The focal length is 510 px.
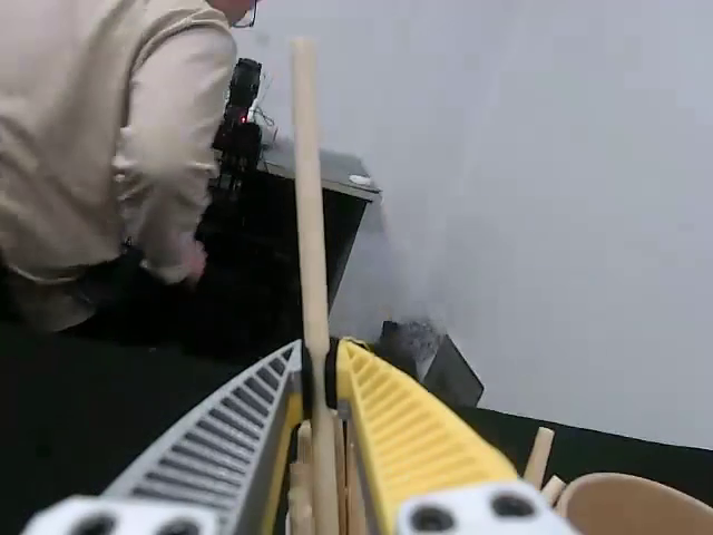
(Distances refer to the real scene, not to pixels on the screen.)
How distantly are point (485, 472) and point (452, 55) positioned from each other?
1.860 m

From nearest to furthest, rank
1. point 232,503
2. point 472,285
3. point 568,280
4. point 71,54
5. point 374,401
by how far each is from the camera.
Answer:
point 232,503
point 374,401
point 71,54
point 568,280
point 472,285

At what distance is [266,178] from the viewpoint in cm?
166.3

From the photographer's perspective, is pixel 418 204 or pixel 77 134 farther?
pixel 418 204

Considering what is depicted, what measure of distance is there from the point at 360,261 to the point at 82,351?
163.3 centimetres

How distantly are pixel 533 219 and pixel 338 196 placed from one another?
0.713 meters

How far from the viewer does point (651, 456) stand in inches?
23.33

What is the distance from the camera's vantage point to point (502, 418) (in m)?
0.558

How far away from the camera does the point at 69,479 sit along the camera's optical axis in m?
0.311

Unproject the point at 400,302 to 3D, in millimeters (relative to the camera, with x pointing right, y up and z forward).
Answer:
(230, -170, 2062)

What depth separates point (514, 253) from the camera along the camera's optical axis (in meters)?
1.419

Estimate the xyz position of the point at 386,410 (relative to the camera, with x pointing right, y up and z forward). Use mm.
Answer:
(8, -30, 103)

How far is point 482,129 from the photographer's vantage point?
173.7 cm

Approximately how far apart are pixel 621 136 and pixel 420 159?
0.820 m

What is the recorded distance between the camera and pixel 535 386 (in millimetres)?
1233

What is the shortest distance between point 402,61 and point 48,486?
1.757 m

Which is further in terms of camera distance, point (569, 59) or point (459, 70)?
point (459, 70)

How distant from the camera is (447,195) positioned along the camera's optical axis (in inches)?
74.05

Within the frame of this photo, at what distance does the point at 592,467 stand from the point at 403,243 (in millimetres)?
1468

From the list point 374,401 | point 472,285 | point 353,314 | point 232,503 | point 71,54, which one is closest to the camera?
point 232,503

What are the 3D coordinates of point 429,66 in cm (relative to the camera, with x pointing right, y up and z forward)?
(29.9, 68.2, 178.2)

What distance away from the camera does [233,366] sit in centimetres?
46.4

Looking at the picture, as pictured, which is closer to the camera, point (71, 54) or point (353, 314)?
point (71, 54)
